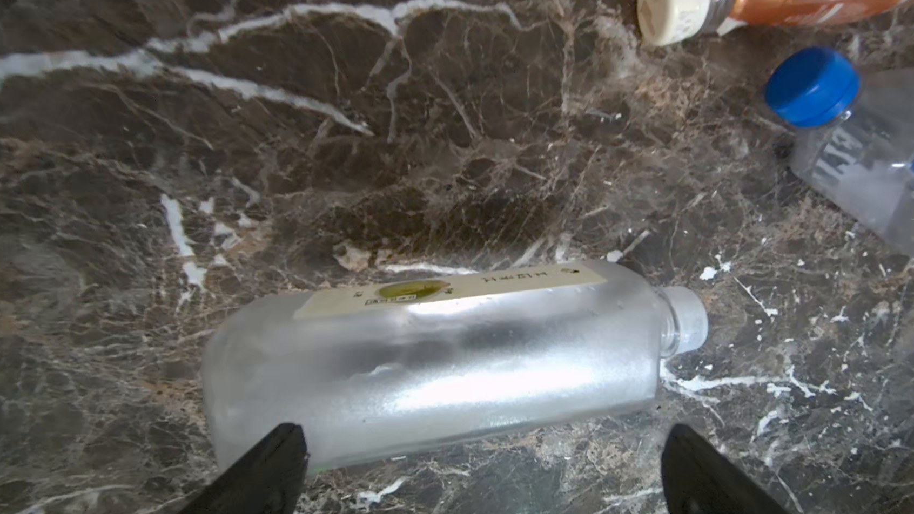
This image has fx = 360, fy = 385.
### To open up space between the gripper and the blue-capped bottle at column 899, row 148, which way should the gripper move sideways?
left

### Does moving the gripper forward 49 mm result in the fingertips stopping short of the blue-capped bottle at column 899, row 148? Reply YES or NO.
YES

